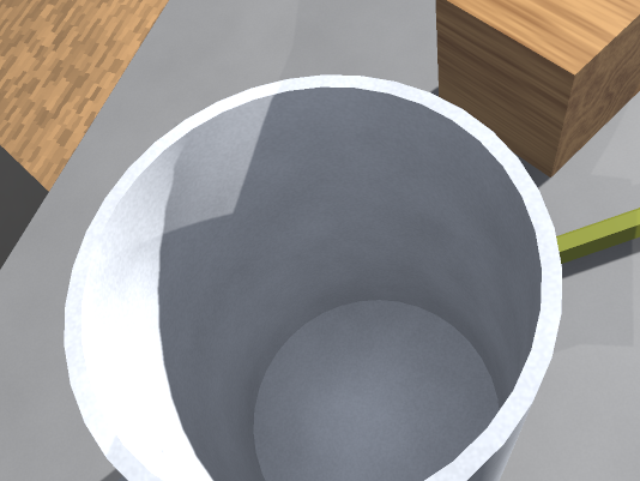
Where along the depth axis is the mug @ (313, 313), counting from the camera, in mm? It's 215 mm away.
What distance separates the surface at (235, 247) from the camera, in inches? The camera is 6.3 in from the surface at (235, 247).
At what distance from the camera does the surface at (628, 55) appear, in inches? I'd say 8.1 in.
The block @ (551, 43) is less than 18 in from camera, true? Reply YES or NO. YES.
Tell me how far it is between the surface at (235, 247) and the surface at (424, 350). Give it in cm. I'd say 7.8 cm.
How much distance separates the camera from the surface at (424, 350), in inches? Roughly 8.1 in.
